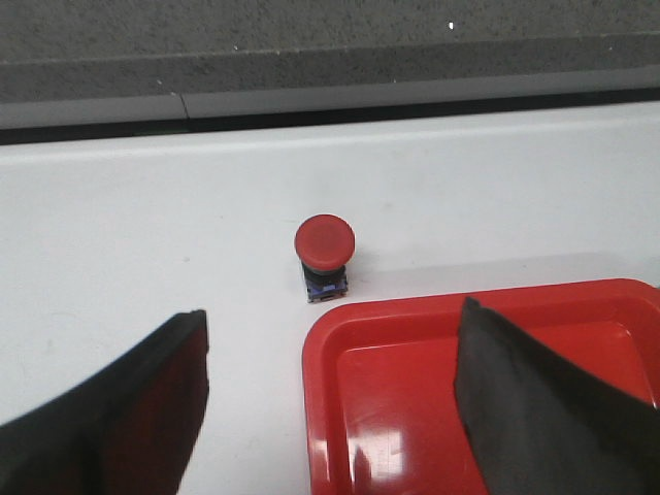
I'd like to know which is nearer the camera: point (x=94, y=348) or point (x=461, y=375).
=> point (x=461, y=375)
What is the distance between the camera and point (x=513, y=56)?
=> approximately 38.8 centimeters
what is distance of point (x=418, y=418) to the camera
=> approximately 34.4 centimeters
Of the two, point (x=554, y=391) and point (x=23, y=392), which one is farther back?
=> point (x=23, y=392)
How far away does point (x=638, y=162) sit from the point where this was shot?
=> approximately 44.3 centimeters
